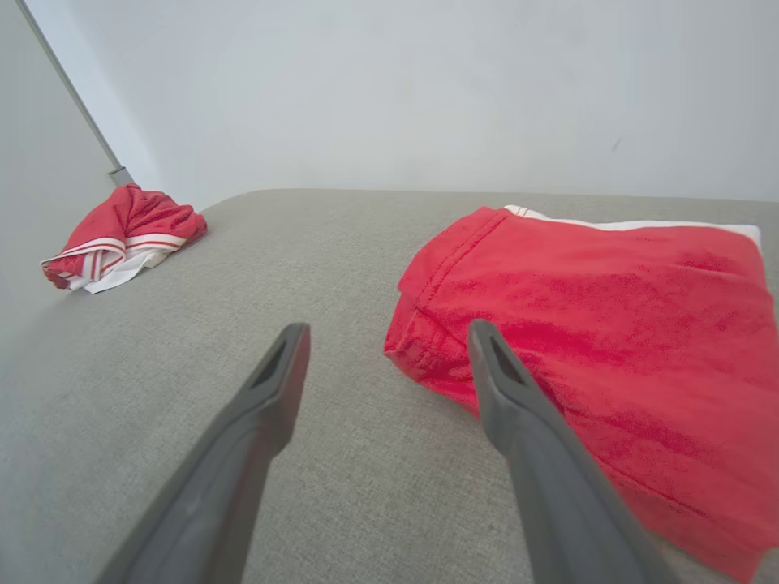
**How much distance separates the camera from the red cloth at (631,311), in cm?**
Approx. 17.3 cm.

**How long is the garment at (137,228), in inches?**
Approx. 6.9 in.

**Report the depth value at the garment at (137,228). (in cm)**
Approx. 47.1 cm.

